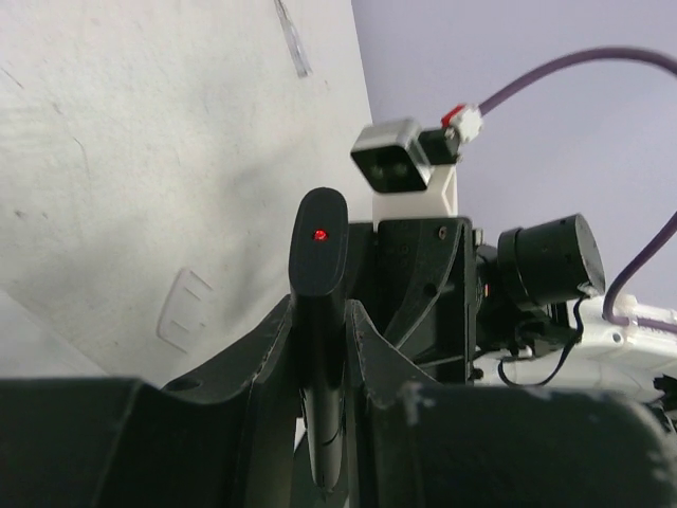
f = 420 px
Estimate the camera's range to the remote near (319, 255). I need it in cm.
Answer:
Approx. 10.2cm
need distance the spot at (435, 210) to the remote near (319, 255)
I need it in cm.
Answer:
Approx. 16.7cm
Figure out whether the spot at (600, 435) or the spot at (220, 237) is nearer the camera.
Answer:
The spot at (600, 435)
I'd like to know how much farther the spot at (599, 285) is than the spot at (105, 209) from where the camera is. I need it in cm.
Answer:
Approx. 4.4cm
